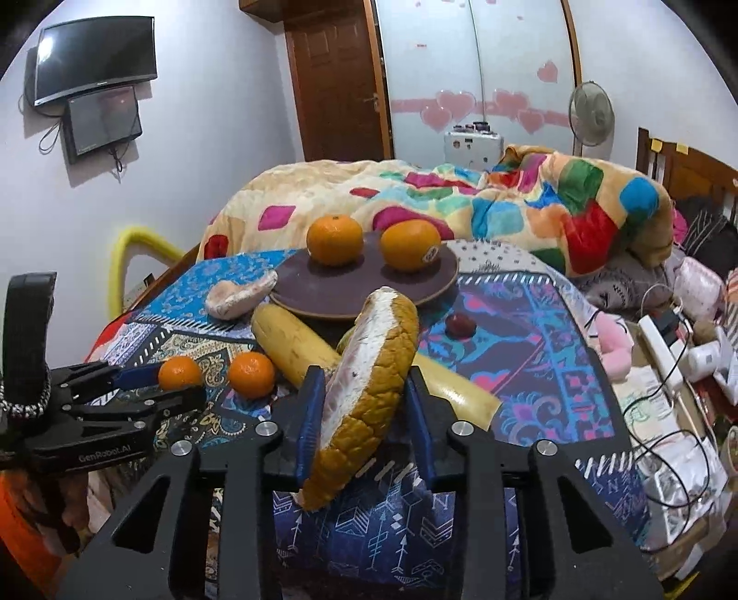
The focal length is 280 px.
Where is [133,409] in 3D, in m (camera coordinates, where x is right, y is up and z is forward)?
(-0.133, -0.060, 0.120)

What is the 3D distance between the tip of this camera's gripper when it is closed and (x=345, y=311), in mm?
124

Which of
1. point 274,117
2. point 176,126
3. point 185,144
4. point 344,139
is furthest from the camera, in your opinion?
point 344,139

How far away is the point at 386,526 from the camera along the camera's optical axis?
0.106 meters

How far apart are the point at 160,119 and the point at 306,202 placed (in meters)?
1.227

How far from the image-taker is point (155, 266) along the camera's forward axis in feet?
3.815

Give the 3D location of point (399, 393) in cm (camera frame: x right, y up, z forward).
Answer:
(1.5, -3.4, 10.6)

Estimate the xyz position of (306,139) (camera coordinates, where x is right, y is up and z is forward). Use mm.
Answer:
(-537, 1659, 2458)

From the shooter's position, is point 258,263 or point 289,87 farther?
point 289,87

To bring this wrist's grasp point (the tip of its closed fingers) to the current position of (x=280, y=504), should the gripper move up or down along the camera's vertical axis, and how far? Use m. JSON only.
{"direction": "down", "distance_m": 0.066}

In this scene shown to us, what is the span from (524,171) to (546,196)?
0.787 feet

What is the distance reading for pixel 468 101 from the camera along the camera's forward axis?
1505 mm

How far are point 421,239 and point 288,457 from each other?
0.236m

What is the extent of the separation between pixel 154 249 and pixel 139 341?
120.0 centimetres

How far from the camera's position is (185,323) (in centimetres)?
27.9

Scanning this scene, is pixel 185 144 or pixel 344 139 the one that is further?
pixel 344 139

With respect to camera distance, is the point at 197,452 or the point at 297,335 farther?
the point at 297,335

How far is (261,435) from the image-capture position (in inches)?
2.76

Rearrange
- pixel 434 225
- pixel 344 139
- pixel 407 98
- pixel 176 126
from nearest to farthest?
pixel 434 225
pixel 176 126
pixel 407 98
pixel 344 139

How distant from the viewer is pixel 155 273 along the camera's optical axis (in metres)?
1.170

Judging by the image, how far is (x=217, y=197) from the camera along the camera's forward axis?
158.7 centimetres

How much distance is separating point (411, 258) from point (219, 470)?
244mm

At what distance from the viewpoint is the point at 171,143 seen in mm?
1114

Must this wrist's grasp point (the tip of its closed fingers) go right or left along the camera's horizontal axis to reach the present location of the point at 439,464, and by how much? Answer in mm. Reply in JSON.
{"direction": "right", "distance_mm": 19}

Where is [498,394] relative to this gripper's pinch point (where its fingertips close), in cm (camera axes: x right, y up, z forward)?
(8.9, -2.1, 3.5)

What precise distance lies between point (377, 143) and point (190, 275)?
2.475 m

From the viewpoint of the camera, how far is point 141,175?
979 mm
